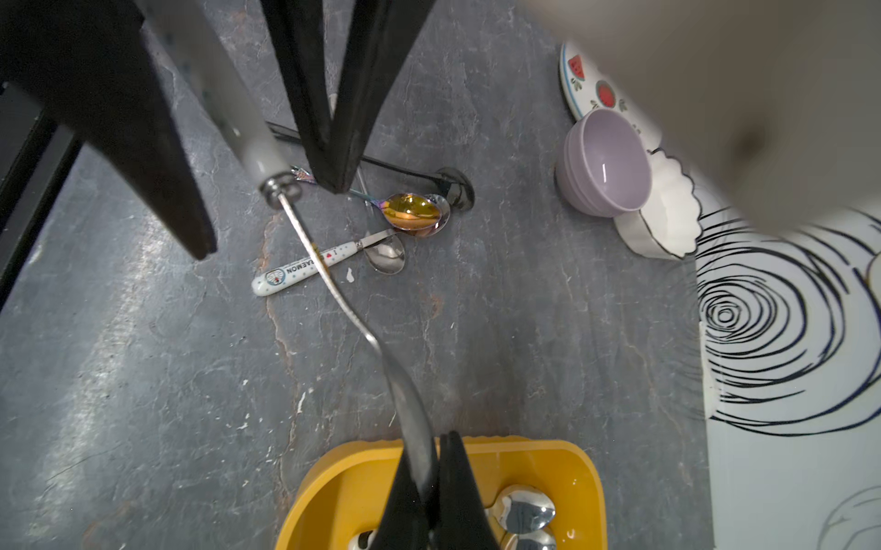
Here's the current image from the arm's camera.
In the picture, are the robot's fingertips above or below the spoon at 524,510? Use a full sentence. The robot's fingertips appear above the spoon at 524,510 in the picture.
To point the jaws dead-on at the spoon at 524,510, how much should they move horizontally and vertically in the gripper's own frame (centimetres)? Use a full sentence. The sideways and vertical offset from the gripper's axis to the spoon at 524,510 is 8.0 cm to the right and 20.5 cm down.
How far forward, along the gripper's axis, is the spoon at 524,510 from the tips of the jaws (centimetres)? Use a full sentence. In the gripper's forward direction, the gap from the tips to the spoon at 524,510 measures 9.2 cm.
